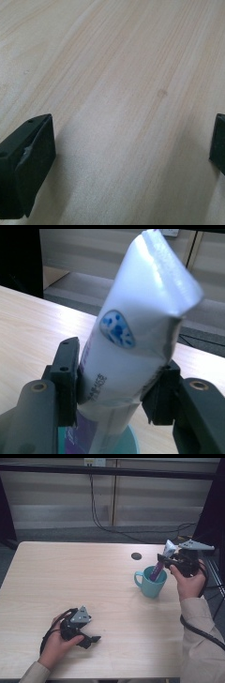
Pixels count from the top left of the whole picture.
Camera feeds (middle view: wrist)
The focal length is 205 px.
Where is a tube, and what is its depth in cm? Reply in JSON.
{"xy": [133, 356], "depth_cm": 6.8}
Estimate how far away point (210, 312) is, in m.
1.568
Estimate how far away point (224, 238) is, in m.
1.074
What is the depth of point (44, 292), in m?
1.952
